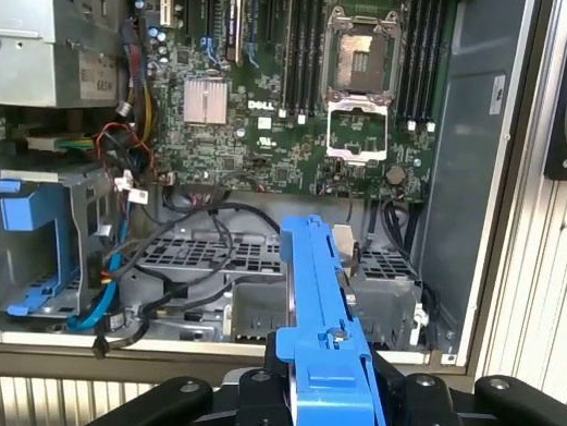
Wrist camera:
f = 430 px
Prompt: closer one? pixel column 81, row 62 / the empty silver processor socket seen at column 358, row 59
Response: Pixel column 81, row 62 is nearer the lens.

